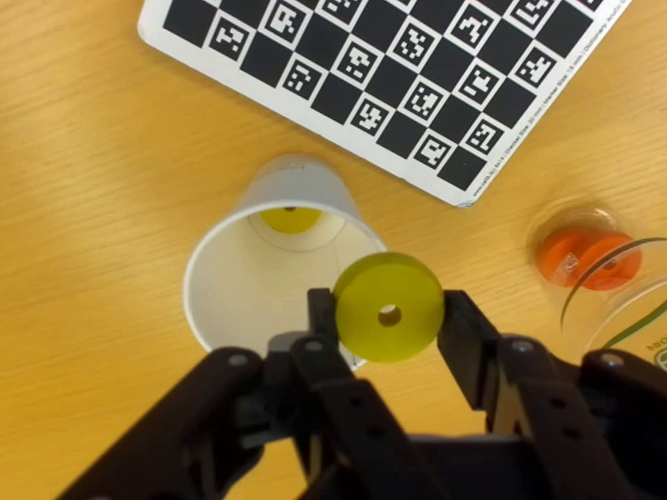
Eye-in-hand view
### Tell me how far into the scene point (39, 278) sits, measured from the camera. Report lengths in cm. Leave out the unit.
32.4

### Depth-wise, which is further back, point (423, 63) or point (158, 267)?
point (158, 267)

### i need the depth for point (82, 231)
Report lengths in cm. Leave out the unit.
30.9

